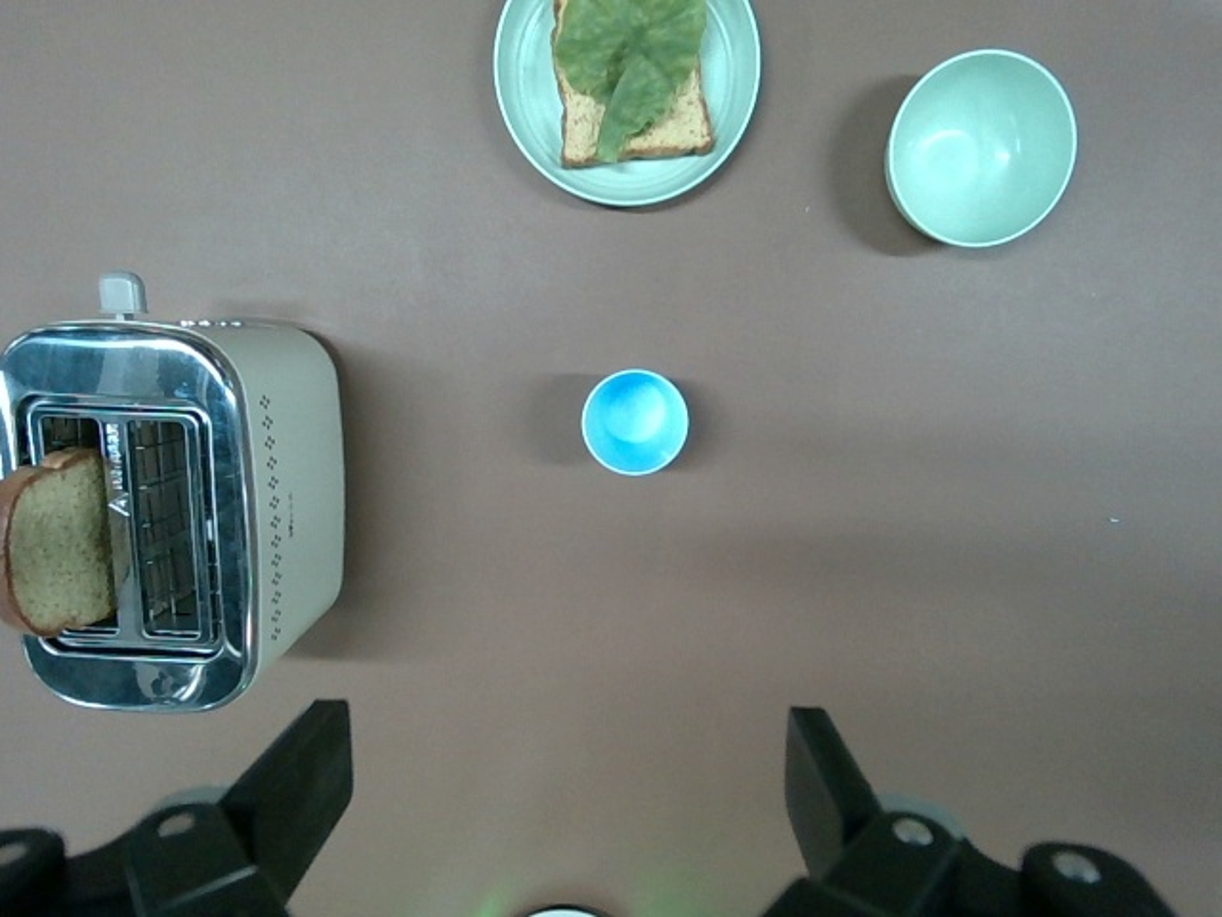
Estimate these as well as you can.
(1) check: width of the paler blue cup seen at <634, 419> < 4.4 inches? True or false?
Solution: True.
